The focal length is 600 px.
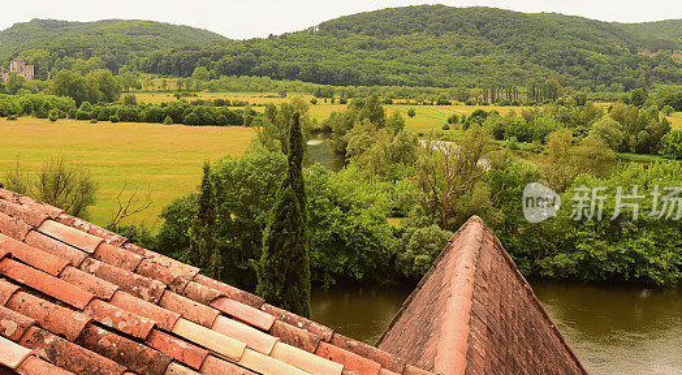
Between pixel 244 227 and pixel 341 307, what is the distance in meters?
6.51

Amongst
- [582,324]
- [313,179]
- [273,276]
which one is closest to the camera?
[273,276]

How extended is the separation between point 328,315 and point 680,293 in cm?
1956

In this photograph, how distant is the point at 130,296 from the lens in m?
3.05

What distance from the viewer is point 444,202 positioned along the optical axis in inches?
1398

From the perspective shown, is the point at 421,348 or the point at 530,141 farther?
the point at 530,141

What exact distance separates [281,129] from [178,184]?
593 inches

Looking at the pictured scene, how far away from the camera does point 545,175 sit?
136 feet

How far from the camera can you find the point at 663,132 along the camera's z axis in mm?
64884

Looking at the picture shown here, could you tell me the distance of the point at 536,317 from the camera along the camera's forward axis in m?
8.83

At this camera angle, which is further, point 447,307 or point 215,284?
point 447,307

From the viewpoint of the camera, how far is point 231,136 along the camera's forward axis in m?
65.8

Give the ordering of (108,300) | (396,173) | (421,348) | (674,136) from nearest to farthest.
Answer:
(108,300)
(421,348)
(396,173)
(674,136)

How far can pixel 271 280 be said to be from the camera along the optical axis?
21.5m

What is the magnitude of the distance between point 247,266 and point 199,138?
3605 cm

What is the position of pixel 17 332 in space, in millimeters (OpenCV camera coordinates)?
(-1454, 653, 2554)

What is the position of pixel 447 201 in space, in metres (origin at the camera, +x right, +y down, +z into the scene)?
(6.17, 0.82, 35.78)

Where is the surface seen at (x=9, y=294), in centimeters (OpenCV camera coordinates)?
(-162, 53, 278)

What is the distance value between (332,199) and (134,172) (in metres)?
20.1

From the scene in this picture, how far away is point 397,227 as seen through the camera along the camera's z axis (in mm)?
34355

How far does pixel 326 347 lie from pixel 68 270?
145 centimetres

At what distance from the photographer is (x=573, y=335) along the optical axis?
27054 mm

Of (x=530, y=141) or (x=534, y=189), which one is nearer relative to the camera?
(x=534, y=189)
